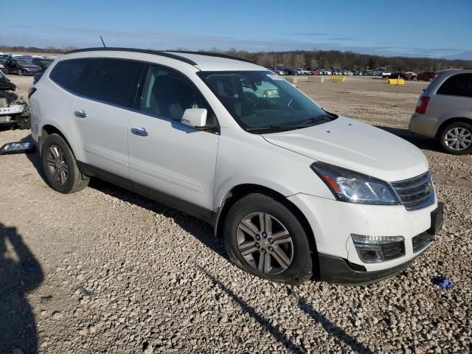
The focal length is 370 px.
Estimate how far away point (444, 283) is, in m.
3.252
